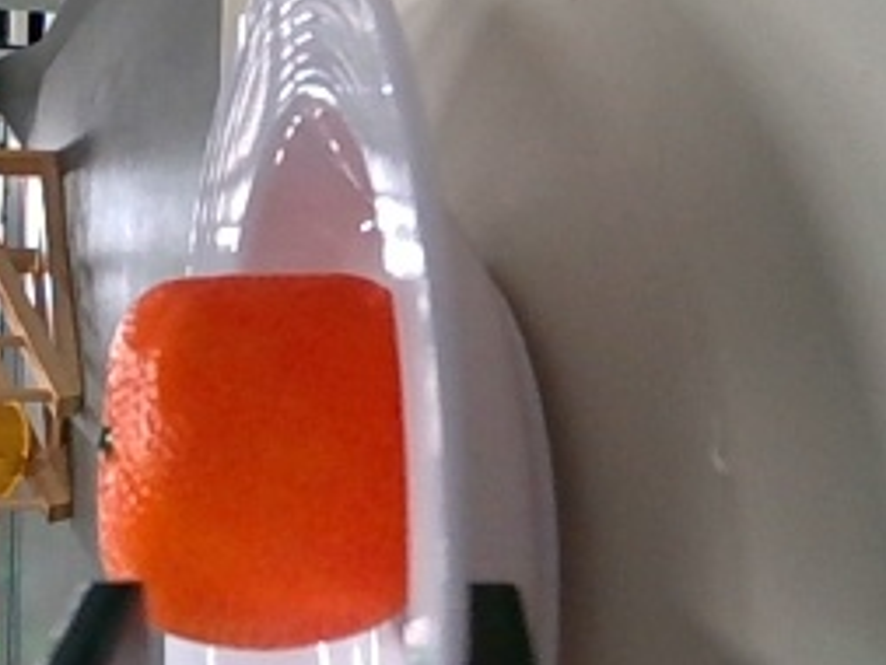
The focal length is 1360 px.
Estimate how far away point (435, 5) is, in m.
0.271
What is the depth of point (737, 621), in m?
0.161
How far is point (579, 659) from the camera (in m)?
0.200
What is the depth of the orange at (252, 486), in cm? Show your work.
True size ≈ 5.9 cm
Opposite edges: (252, 274), (252, 645)
Apparent size = 645 - 274 = 371 px
Distance = focal length * true size / apparent size = 1360 * 5.9 / 371 = 21.6 cm
